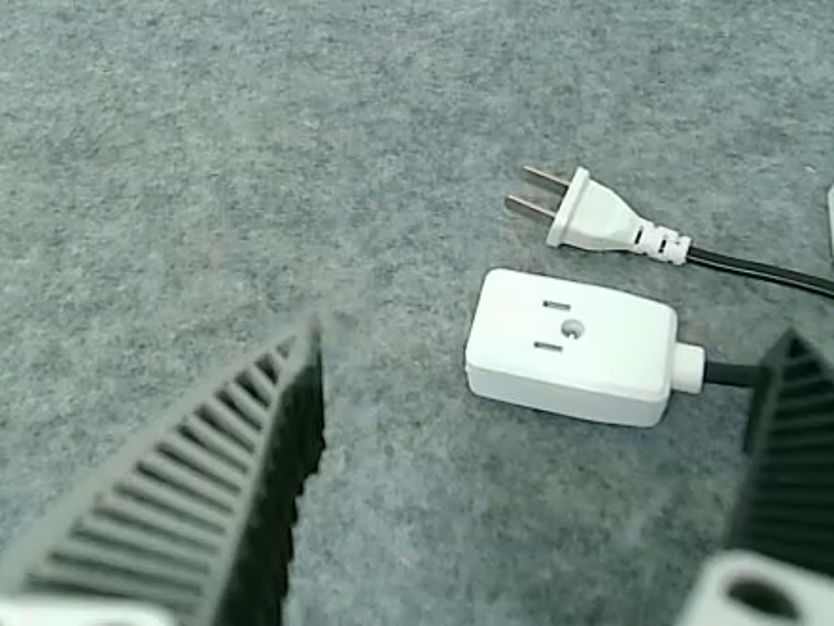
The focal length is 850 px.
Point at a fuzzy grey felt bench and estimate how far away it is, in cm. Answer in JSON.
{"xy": [93, 82], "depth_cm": 30.8}
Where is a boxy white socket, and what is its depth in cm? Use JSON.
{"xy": [577, 347], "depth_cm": 21.4}
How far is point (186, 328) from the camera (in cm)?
24.4
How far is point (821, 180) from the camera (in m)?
0.268
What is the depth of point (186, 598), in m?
0.078
